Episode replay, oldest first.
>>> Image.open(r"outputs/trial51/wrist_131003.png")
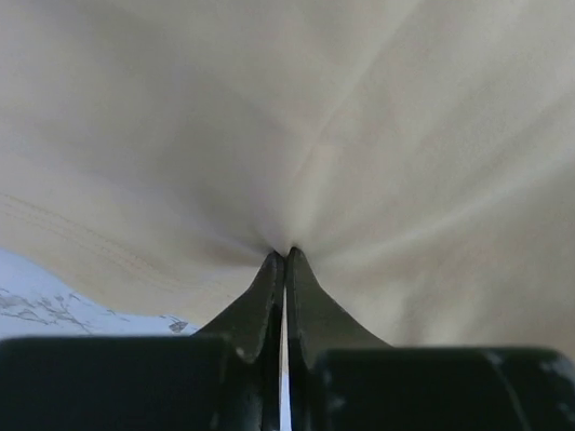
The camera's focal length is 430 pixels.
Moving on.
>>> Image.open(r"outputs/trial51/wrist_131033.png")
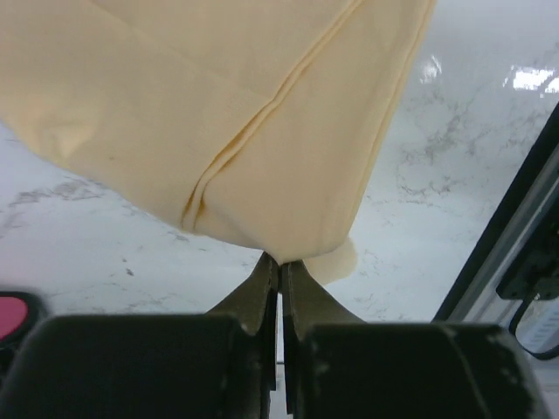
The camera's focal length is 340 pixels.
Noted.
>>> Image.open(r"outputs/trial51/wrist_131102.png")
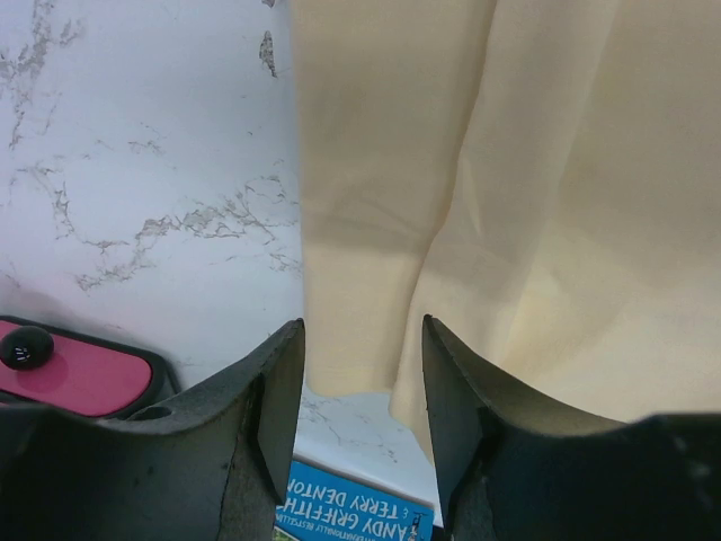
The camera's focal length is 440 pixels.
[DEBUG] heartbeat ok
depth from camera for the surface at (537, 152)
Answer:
~14.6 cm.
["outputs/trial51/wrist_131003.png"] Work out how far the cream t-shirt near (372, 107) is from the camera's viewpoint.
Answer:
~11.5 cm.
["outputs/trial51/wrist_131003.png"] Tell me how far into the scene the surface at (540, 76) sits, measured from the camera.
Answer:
~10.6 cm.
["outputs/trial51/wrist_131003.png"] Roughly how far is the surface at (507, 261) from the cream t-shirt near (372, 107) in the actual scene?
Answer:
~7.6 cm.
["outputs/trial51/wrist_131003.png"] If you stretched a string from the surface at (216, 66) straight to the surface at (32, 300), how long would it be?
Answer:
~14.6 cm.
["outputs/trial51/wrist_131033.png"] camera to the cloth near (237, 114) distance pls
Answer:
~22.0 cm.
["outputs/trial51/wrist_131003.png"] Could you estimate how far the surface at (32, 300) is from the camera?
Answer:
~19.1 cm.
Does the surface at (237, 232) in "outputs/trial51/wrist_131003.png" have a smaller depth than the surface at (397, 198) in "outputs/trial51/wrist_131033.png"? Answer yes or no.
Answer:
Yes.
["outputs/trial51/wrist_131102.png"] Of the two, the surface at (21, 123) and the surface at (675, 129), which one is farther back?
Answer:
The surface at (21, 123).
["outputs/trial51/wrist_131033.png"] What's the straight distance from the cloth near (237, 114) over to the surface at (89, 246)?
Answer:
~18.6 cm.
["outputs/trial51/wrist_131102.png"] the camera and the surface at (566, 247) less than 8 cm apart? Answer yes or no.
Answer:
No.
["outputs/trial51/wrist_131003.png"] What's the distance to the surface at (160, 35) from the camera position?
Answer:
~11.1 cm.
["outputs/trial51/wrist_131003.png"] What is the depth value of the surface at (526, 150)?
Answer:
~11.9 cm.
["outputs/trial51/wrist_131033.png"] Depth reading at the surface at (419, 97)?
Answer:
~23.8 cm.
